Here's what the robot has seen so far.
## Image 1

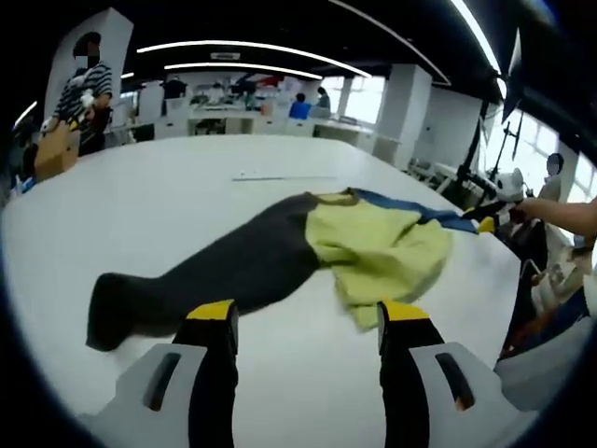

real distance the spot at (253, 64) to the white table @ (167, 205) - 6.73 m.
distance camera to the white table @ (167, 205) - 0.30 m.
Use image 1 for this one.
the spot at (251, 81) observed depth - 5.00 m.
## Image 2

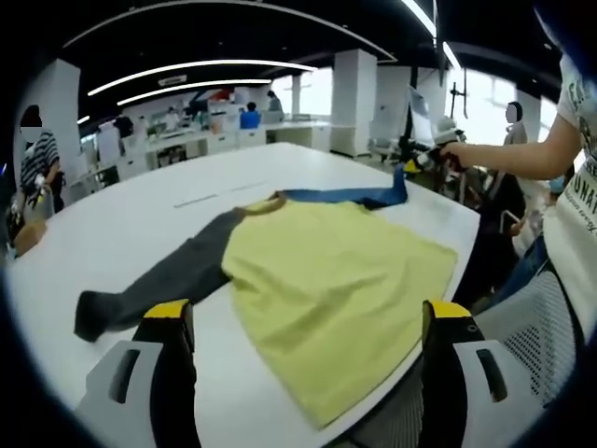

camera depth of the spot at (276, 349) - 0.18 m.
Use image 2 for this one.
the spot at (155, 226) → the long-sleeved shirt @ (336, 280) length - 0.42 m.
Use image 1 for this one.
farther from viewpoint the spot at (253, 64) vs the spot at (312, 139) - The spot at (253, 64).
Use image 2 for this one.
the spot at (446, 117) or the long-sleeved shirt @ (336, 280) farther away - The spot at (446, 117).
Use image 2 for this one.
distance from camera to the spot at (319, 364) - 0.17 m.
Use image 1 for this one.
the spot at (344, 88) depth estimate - 5.25 m.
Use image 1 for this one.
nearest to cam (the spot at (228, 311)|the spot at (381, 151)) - The spot at (228, 311).
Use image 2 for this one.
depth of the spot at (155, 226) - 0.37 m.
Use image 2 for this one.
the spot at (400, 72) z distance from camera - 3.39 m.
